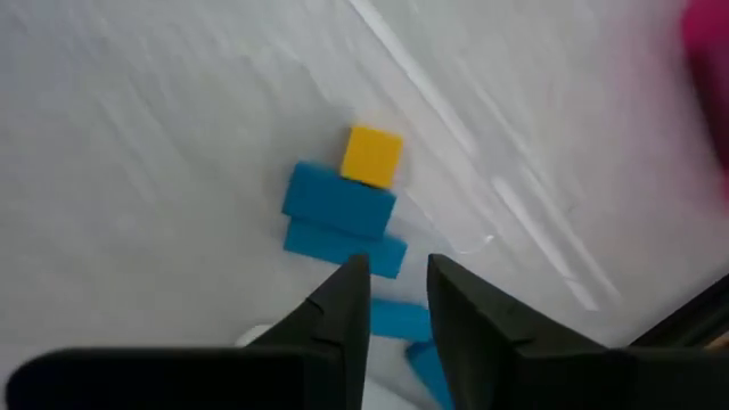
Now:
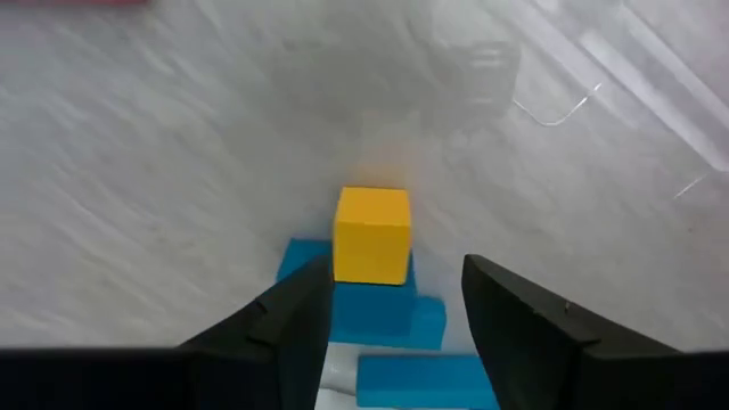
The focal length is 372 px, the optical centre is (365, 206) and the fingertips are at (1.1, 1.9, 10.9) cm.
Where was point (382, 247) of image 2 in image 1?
[380, 156]
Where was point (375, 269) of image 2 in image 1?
[371, 172]
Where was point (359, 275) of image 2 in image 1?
[359, 174]
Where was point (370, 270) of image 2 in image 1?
[367, 172]
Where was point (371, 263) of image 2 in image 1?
[369, 167]
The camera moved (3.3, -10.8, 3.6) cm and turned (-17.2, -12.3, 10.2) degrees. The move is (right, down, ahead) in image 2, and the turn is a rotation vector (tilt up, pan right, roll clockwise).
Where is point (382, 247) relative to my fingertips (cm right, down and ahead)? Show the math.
In image 1: (380, 156)
Lens distortion: small
With the camera's turn undone = (380, 156) rotated by (17.2, 12.3, -10.2) degrees = (446, 20)
Parallax in y = 20 - 247 = -227 px
Pixels from centre = 20 - 206 = -186 px
Depth = (focal length * move down - pixels from centre * move ahead) / parallax = (372 * (-10.8) - (-186) * 3.6) / (-227) = (-4017.6 - (-669.6)) / (-227) = -3348 / (-227) = 14.7 cm
Right of the camera = (x - centre x) * depth / focal length = (382 - 365) * 14.7 / 372 = 0.7 cm
Down from the camera = (y - centre y) * depth / focal length = (247 - 206) * 14.7 / 372 = 1.6 cm
Offset = (right, down, depth) - fingertips = (0.7, 1.6, 14.7) - (1.1, 1.9, 10.9) = (-0.4, -0.3, 3.8) cm
Is that point where the fingertips would close? no
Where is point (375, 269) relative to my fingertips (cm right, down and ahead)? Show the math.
In image 1: (371, 172)
Lens distortion: small
With the camera's turn undone = (371, 172) rotated by (17.2, 12.3, -10.2) degrees = (439, 42)
Parallax in y = 42 - 269 = -227 px
Pixels from centre = 42 - 206 = -164 px
Depth = (focal length * move down - pixels from centre * move ahead) / parallax = (372 * (-10.8) - (-164) * 3.6) / (-227) = (-4017.6 - (-590.4)) / (-227) = -3427.2 / (-227) = 15.1 cm
Right of the camera = (x - centre x) * depth / focal length = (375 - 365) * 15.1 / 372 = 0.4 cm
Down from the camera = (y - centre y) * depth / focal length = (269 - 206) * 15.1 / 372 = 2.6 cm
Offset = (right, down, depth) - fingertips = (0.4, 2.6, 15.1) - (1.1, 1.9, 10.9) = (-0.7, 0.7, 4.2) cm
Is that point where the fingertips would close? no
